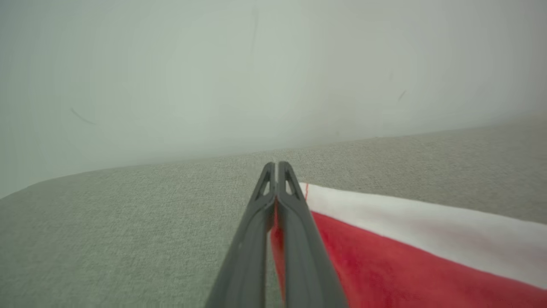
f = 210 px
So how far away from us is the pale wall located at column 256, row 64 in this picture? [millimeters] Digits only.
323

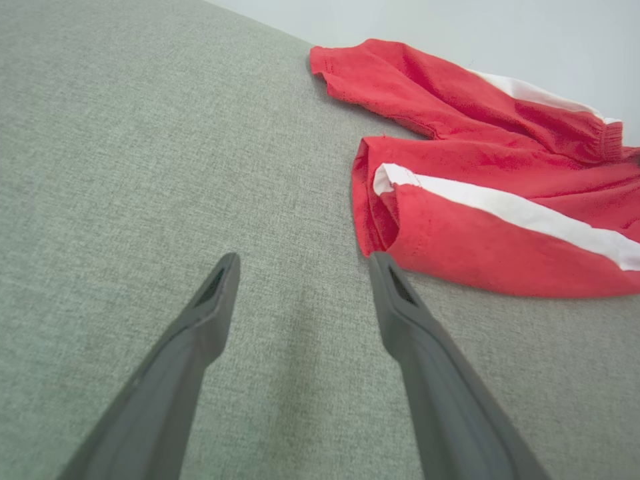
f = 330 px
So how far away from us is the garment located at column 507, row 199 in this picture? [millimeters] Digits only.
186

